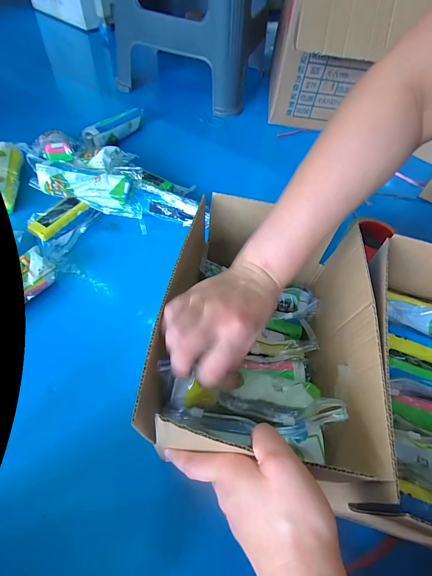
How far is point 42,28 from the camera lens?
1.12 m

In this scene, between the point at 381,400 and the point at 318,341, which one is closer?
the point at 381,400

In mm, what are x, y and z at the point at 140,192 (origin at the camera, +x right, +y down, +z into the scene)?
(-144, -182, 569)

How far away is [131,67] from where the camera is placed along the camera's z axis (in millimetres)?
817

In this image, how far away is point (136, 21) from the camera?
705mm

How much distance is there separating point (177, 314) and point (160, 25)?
80.2 cm

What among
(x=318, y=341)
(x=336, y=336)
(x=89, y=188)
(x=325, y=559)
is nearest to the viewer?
(x=325, y=559)

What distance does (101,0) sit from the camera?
3.363ft

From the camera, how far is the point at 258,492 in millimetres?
189

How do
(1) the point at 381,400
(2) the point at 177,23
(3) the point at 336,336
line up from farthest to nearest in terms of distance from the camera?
1. (2) the point at 177,23
2. (3) the point at 336,336
3. (1) the point at 381,400

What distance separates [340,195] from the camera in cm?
27.5

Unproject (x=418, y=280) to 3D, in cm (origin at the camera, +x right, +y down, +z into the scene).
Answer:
(26.1, -1.0, 38.5)

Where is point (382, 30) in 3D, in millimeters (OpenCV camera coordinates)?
(361, -558, 648)

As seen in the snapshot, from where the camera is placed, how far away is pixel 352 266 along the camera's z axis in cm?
34.1

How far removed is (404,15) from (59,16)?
3.810 feet

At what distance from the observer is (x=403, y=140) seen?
259 millimetres

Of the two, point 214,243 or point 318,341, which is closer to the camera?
point 318,341

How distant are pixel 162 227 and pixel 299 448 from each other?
1.499ft

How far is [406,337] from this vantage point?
14.69 inches

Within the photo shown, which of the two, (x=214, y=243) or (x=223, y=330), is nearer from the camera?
(x=223, y=330)

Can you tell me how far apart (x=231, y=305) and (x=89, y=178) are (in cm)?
41.6

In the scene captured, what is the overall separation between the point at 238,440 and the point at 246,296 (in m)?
0.14

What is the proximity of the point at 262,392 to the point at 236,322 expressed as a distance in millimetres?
109
